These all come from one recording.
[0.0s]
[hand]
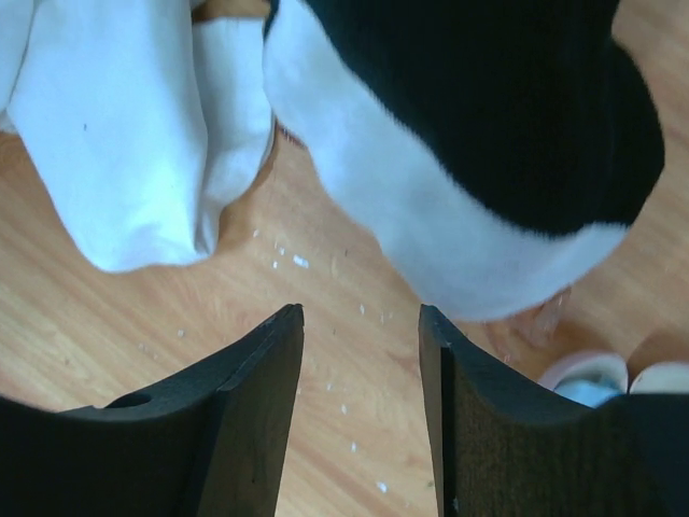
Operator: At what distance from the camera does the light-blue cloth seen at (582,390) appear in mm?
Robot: 193 millimetres
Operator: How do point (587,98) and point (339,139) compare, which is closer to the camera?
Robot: point (587,98)
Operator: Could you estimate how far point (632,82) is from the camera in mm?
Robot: 126 millimetres
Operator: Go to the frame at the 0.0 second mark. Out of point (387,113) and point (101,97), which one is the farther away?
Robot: point (101,97)
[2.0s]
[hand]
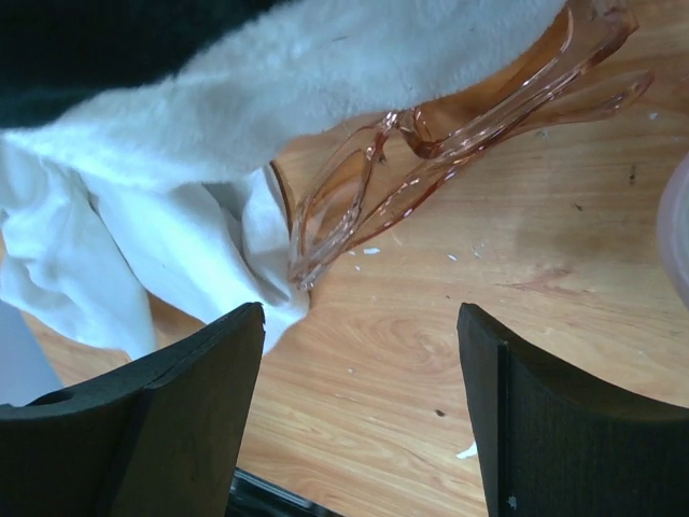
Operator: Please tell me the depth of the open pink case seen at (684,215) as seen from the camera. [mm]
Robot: 94 millimetres
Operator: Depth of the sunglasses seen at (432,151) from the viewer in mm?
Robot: 166 millimetres
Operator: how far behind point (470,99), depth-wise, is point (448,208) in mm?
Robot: 23 millimetres
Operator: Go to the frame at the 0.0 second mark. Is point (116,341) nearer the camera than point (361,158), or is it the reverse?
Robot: point (361,158)
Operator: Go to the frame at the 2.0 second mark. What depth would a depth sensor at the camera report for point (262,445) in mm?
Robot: 352 millimetres
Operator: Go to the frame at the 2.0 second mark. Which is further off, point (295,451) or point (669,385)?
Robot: point (295,451)
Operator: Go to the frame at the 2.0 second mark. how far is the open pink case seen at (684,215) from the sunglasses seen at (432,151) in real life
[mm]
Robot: 88 millimetres
